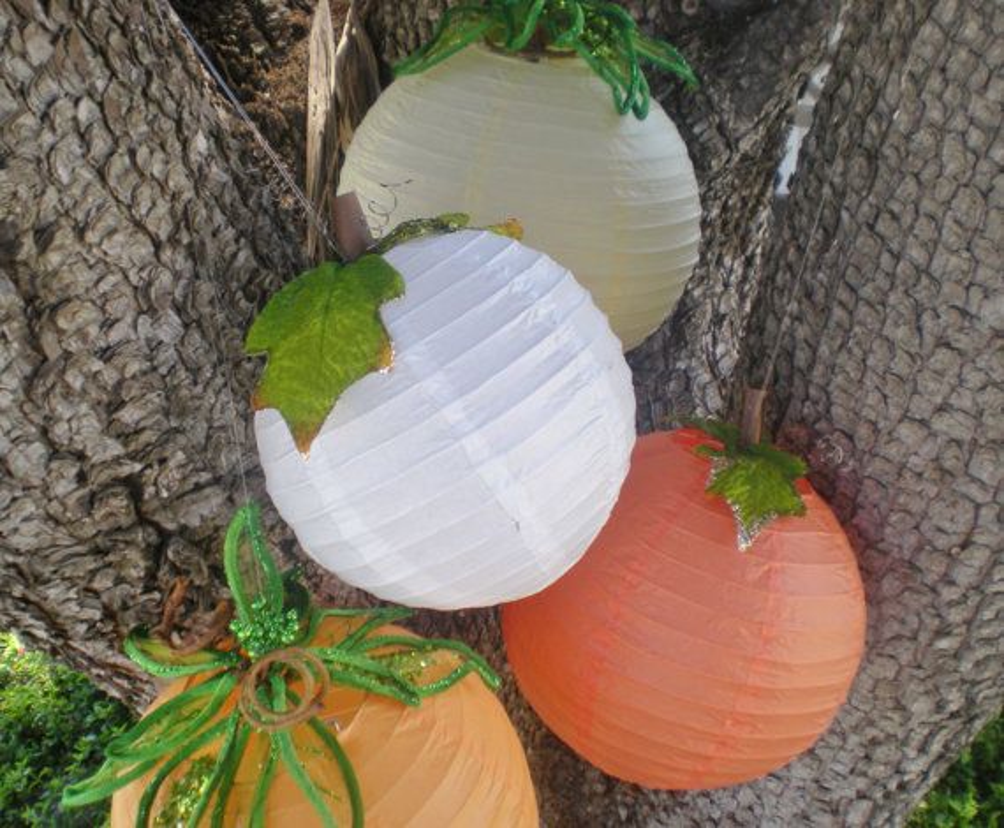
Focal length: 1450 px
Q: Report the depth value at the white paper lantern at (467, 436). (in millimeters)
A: 879 mm
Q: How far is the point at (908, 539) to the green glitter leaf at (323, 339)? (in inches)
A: 22.6 in
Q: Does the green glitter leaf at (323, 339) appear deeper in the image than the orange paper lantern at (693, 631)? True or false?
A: False
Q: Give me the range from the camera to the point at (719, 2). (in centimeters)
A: 139.4 cm
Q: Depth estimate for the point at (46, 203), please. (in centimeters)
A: 99.5 cm
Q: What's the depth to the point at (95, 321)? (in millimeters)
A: 1033 mm
